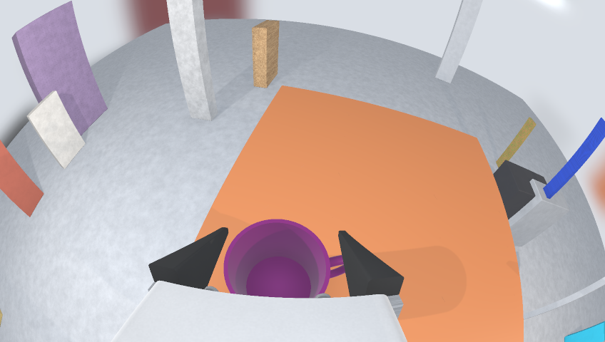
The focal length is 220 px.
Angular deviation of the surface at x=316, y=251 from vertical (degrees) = 1
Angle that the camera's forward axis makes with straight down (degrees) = 40
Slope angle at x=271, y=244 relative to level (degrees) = 89
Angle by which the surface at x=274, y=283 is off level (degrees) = 0
